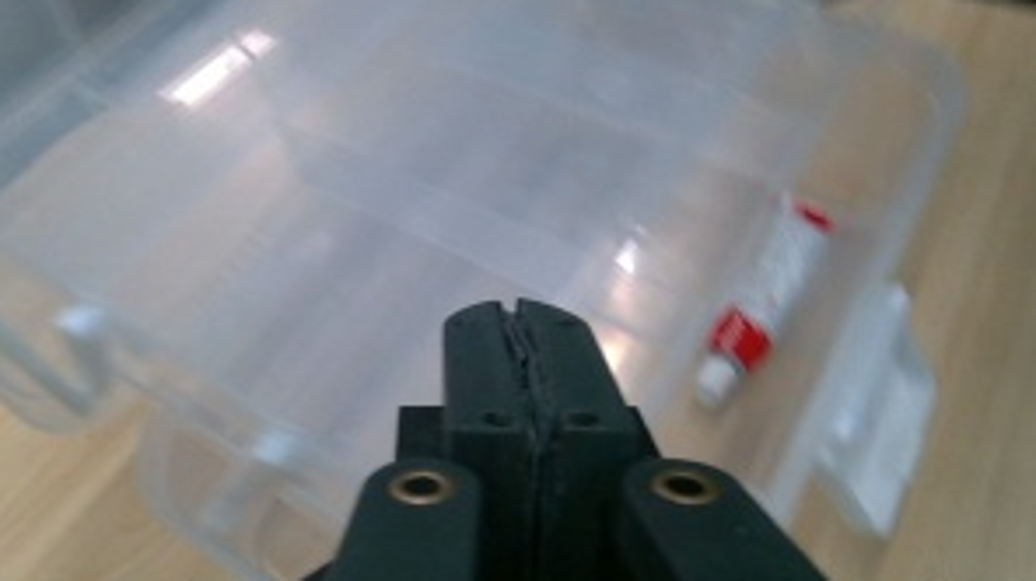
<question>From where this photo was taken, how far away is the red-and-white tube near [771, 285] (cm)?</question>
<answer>35.5cm</answer>
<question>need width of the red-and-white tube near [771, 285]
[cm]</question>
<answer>2.4cm</answer>
